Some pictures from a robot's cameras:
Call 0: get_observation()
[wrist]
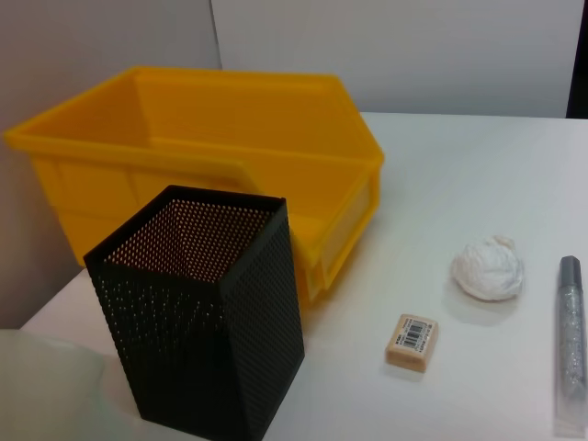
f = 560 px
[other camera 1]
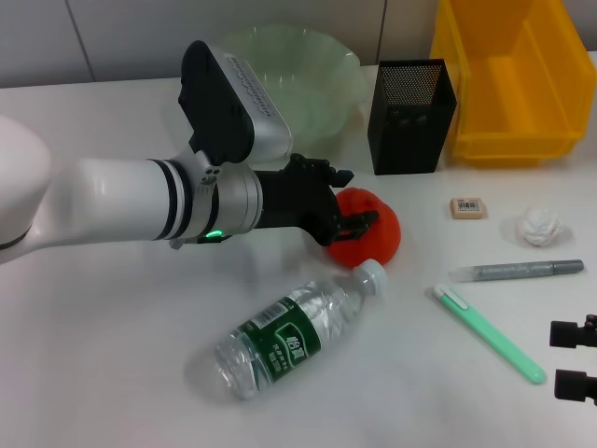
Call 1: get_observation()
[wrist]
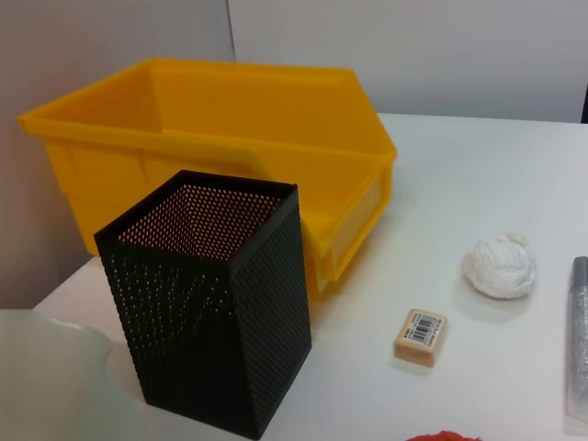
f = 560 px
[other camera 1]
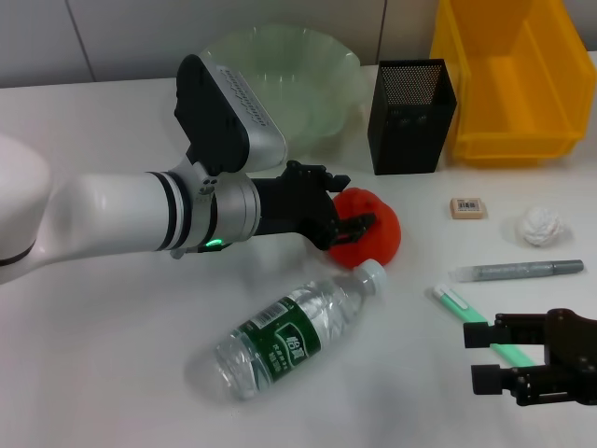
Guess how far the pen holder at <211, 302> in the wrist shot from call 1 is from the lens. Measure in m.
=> Around 0.240 m.
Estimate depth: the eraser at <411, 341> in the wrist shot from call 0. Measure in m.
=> 0.319 m or so.
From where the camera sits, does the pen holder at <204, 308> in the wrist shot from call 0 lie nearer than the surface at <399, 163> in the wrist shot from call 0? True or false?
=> true
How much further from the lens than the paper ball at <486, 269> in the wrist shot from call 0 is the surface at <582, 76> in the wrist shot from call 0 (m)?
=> By about 0.386 m.
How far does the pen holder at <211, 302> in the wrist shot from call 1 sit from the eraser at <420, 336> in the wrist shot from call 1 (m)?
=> Best guess: 0.134 m.
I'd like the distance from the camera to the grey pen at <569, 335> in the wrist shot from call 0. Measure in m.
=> The depth is 0.314 m.
